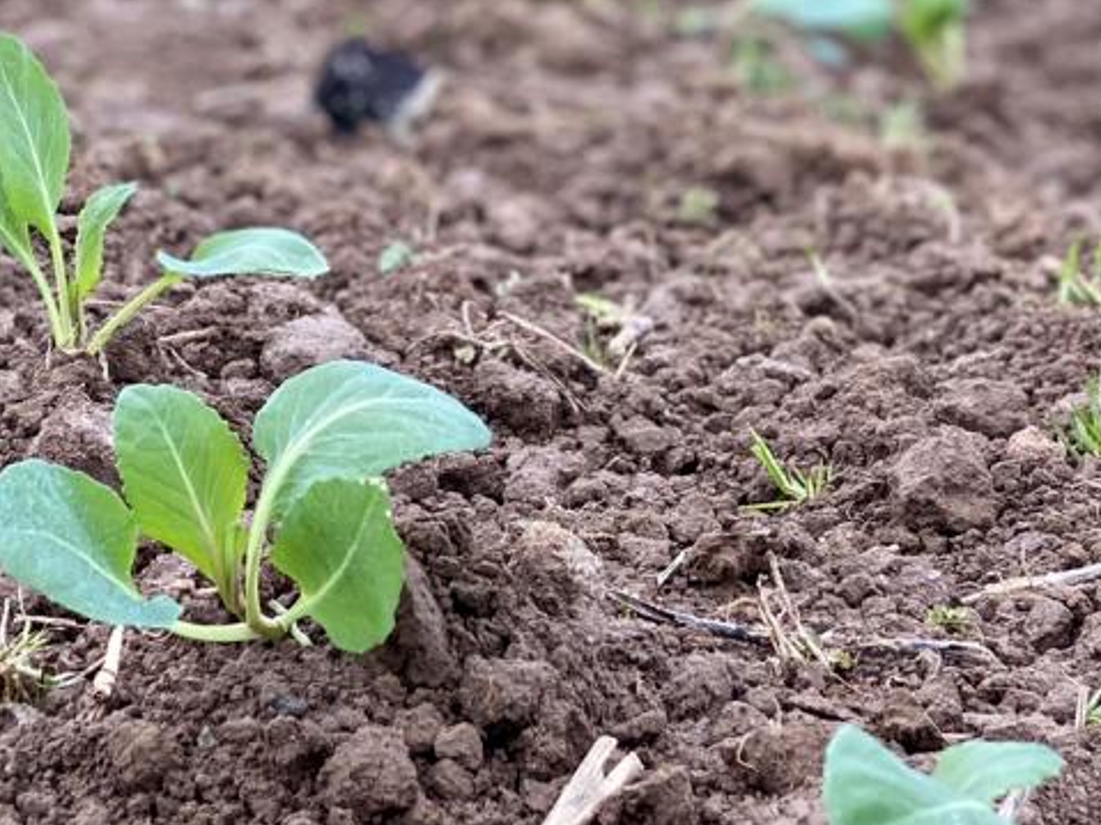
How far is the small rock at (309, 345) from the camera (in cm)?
231.4
